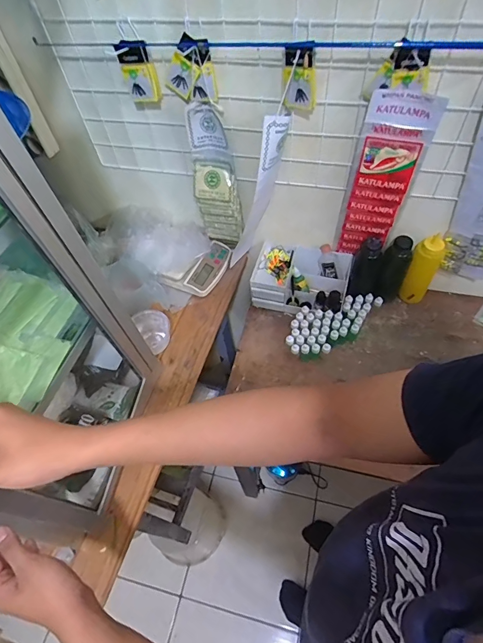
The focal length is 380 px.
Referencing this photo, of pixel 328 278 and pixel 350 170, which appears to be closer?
pixel 350 170

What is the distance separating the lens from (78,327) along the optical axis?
1.913ft

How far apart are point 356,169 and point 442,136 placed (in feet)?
0.49

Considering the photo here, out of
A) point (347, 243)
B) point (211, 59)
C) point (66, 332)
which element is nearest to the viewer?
point (66, 332)

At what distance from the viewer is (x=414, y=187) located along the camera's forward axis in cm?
75.2

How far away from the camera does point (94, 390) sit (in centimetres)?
72.7

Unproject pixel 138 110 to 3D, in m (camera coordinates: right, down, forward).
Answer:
(-0.204, -0.418, 0.757)

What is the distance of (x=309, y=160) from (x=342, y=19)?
9.17 inches

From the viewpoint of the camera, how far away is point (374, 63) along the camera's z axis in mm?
583

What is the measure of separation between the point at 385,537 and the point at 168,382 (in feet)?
1.83

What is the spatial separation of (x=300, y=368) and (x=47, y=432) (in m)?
0.63

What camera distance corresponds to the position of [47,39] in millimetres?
681

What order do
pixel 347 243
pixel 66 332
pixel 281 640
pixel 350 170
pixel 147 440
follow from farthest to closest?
1. pixel 281 640
2. pixel 347 243
3. pixel 350 170
4. pixel 66 332
5. pixel 147 440

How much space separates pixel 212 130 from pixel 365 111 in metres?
0.28

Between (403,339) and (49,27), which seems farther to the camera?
(403,339)

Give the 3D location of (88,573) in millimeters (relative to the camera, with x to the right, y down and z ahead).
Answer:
(-248, 410, 622)

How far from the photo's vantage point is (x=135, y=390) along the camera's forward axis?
0.74 meters

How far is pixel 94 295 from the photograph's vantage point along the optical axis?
1.811ft

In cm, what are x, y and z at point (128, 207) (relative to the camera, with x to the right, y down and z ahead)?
(-28.9, -29.3, 98.0)

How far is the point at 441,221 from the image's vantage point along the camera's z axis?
2.585 ft

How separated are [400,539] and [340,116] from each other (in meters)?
0.65

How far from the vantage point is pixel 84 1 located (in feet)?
2.04

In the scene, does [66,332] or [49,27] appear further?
[49,27]
